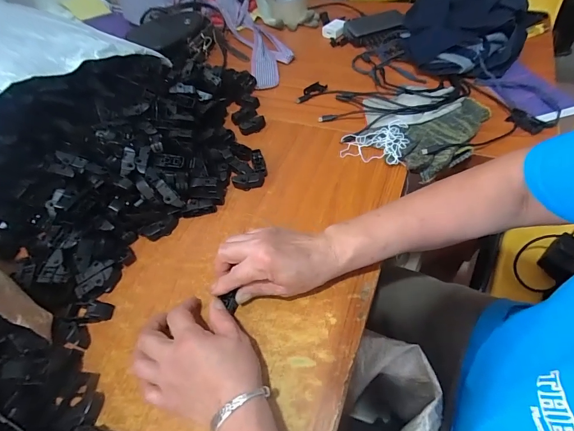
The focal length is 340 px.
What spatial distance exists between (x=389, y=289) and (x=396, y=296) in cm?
1.4

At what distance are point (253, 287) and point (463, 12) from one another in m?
0.680

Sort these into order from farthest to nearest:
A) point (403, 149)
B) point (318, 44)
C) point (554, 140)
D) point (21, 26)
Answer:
point (318, 44) → point (21, 26) → point (403, 149) → point (554, 140)

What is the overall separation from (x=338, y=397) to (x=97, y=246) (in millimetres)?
337

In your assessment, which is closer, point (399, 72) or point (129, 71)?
point (129, 71)

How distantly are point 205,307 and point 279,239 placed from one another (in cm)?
12.5

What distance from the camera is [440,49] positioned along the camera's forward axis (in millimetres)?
605

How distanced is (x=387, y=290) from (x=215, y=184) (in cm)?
28.9

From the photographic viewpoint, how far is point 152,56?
0.586 meters

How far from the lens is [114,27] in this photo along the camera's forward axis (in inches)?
33.38

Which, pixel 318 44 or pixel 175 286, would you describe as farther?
pixel 318 44

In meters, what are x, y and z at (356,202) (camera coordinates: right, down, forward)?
(0.098, -0.018, 0.473)

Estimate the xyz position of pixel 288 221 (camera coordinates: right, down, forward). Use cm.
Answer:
(0.3, 0.9, 45.7)

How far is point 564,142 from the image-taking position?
31.1cm

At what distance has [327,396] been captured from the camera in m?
0.332

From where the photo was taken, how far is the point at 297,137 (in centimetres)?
55.8

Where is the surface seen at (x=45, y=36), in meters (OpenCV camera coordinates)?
(-0.392, -0.290, 0.547)

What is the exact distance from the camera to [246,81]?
0.639 m

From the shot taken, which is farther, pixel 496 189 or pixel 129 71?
pixel 129 71

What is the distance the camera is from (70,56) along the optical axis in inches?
19.77

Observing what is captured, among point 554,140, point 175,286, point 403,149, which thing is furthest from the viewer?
point 403,149

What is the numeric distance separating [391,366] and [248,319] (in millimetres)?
188

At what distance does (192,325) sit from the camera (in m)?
0.335
